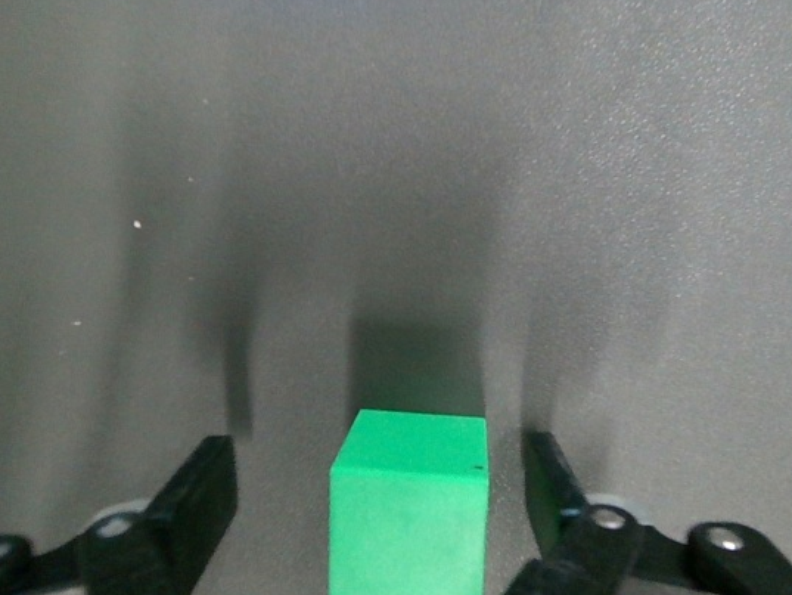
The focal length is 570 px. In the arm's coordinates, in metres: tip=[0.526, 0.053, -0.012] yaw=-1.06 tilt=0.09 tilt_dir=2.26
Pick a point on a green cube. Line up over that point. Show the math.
Green cube: at (410, 514)
Going straight down, the gripper lands at: (381, 478)
Gap right in the image ≈ 0.013 m
Gap up in the image ≈ 0.015 m, after correcting for the viewing angle (in raw pixels, the point is below the landing spot)
Image right, in the arm's axes = (cos(yaw), sin(yaw)) = (cos(-1.06), sin(-1.06)) = (0.489, -0.872)
Image up, in the arm's axes = (-sin(yaw), cos(yaw)) = (0.872, 0.489)
Move = gap right × image right + gap up × image up = 0.013 × (0.489, -0.872) + 0.015 × (0.872, 0.489) = (0.019, -0.004) m
New position = tip + move = (0.526, 0.053) + (0.019, -0.004) = (0.545, 0.049) m
Distance to move = √(0.019² + (-0.004)²) = 0.019 m
Lined up already (within 0.02 m)? 0.019 < 0.02, so yes
